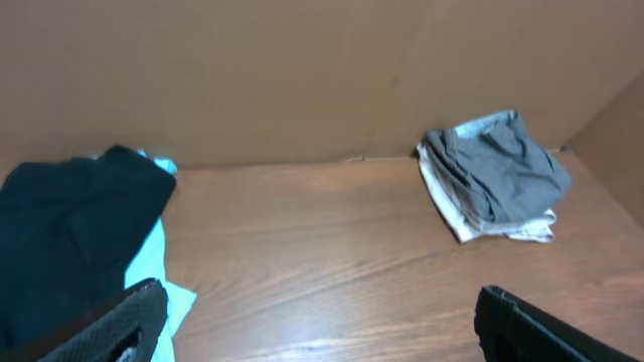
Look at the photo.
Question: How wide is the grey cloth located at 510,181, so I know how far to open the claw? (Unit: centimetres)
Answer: 27.0 cm

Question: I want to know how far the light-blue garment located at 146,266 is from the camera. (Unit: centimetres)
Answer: 53.2 cm

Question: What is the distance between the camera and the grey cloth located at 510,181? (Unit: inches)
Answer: 29.3 in

